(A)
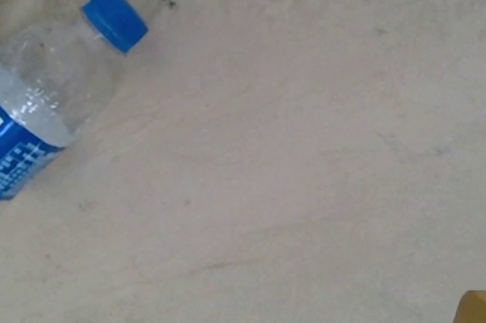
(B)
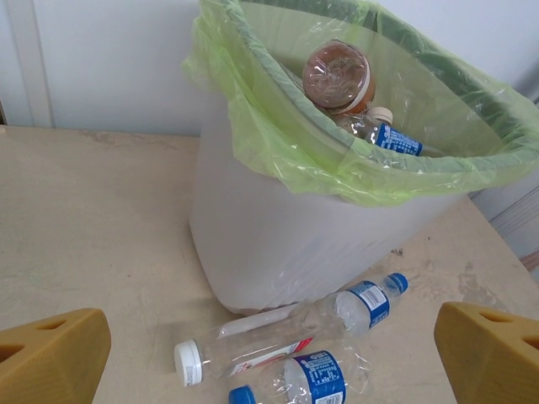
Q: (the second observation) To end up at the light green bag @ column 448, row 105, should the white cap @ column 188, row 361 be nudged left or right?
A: right
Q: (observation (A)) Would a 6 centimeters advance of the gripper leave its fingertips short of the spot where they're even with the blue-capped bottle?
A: yes
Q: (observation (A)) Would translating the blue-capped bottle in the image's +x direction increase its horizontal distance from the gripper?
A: no
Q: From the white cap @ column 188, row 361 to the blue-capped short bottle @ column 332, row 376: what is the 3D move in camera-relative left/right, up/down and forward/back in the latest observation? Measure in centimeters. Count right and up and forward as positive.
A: +14, -3, +3
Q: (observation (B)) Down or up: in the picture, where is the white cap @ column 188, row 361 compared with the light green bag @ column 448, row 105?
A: down
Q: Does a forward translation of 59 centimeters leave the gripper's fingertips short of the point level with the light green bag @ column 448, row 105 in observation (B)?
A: no
